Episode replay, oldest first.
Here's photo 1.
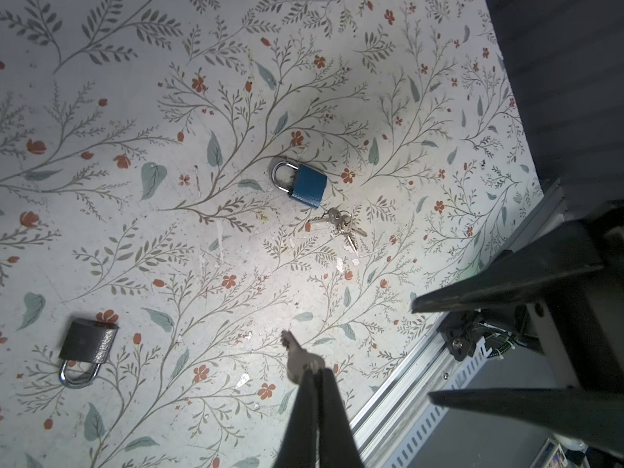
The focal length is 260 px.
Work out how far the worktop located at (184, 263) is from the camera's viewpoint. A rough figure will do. 25 centimetres
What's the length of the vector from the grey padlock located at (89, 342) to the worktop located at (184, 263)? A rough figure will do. 9 centimetres
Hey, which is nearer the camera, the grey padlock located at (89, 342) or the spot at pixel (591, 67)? the grey padlock located at (89, 342)
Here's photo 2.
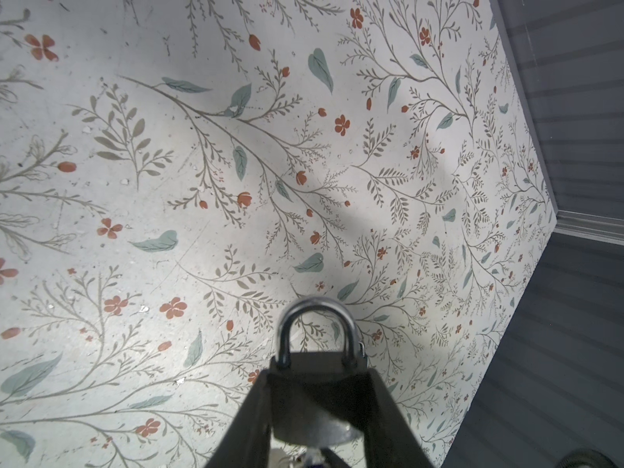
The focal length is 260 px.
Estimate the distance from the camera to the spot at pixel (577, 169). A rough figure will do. 50 centimetres
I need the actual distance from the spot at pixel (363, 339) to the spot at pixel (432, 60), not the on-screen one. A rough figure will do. 31 centimetres
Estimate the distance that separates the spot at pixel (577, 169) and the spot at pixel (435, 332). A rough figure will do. 42 centimetres
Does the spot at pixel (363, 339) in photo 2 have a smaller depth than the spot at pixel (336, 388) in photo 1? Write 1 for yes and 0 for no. 0
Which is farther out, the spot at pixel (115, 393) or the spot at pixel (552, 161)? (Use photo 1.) the spot at pixel (552, 161)
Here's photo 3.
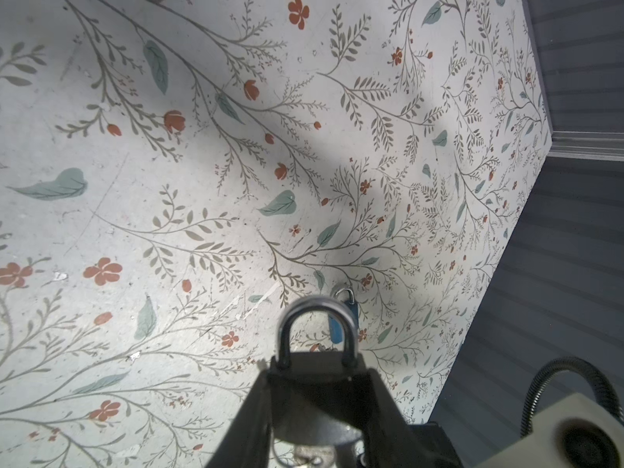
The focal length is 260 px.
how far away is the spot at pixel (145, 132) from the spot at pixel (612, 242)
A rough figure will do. 76 centimetres
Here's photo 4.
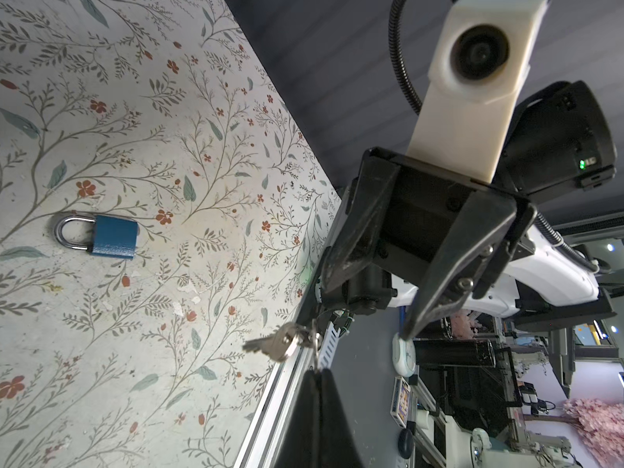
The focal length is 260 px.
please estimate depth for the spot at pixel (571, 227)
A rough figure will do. 58 centimetres
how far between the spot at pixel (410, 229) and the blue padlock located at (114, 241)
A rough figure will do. 27 centimetres
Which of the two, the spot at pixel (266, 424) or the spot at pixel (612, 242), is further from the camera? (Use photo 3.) the spot at pixel (612, 242)
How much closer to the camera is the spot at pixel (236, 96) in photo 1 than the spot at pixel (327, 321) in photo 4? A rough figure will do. 25 centimetres
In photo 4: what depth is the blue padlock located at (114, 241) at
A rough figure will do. 26 centimetres
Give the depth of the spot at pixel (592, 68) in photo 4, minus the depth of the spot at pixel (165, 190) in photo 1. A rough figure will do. 18 centimetres
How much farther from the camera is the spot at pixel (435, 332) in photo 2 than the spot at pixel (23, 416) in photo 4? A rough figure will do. 21 centimetres
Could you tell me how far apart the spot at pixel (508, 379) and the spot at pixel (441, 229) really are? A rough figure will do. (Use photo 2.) 46 centimetres
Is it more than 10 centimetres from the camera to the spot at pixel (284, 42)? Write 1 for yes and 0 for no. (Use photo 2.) 1
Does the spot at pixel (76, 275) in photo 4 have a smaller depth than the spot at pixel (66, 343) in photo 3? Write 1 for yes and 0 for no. 0
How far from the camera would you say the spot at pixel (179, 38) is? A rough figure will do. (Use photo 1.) 25 centimetres
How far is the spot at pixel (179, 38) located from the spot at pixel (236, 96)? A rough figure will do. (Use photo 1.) 6 centimetres
